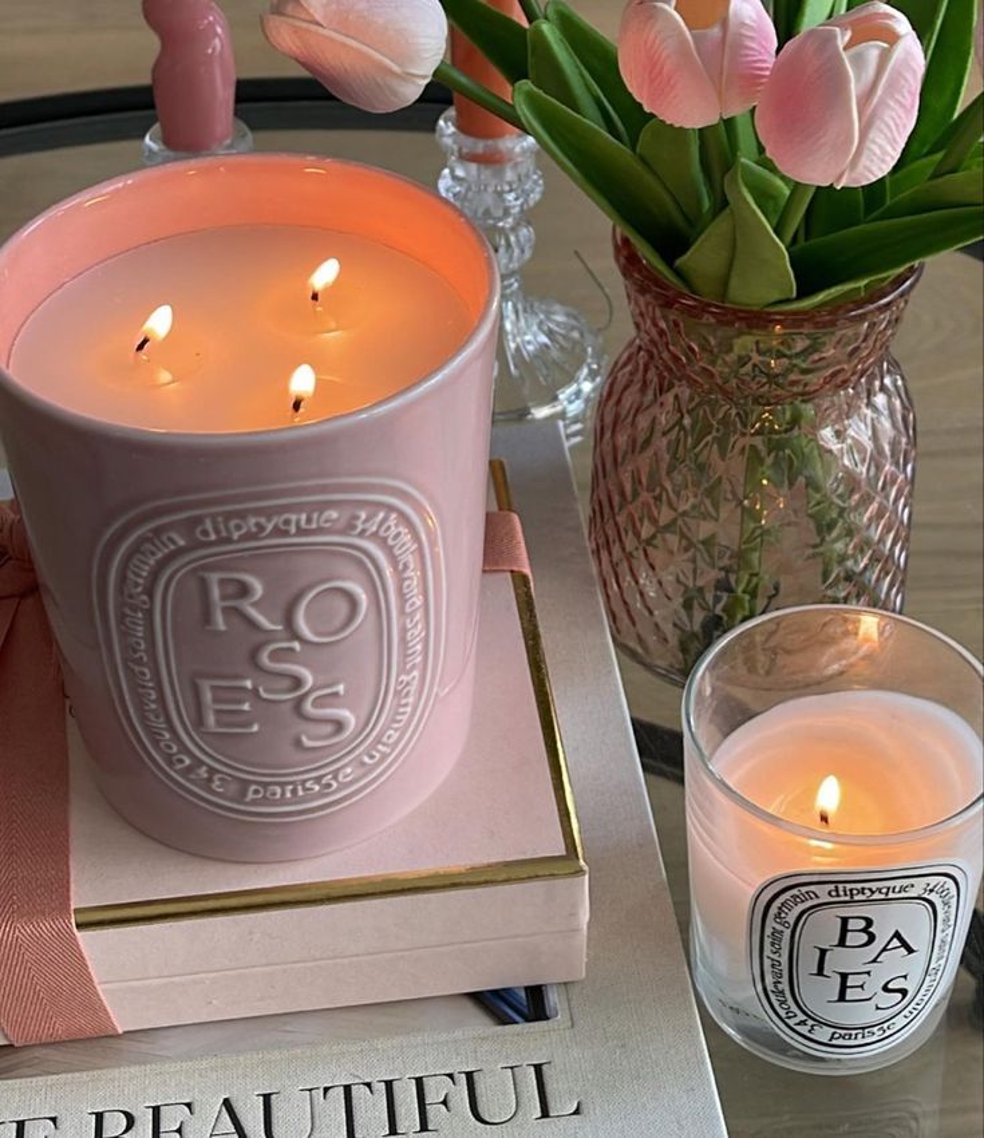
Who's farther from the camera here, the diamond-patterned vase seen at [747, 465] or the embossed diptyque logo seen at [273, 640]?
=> the diamond-patterned vase
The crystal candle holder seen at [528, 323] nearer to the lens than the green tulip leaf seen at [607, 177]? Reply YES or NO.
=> NO
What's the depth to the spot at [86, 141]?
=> 106.0cm
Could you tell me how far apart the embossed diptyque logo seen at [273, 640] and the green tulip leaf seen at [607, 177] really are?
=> 17.4cm
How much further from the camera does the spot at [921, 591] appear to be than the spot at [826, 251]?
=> 15.7cm
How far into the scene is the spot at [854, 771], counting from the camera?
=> 73.9cm
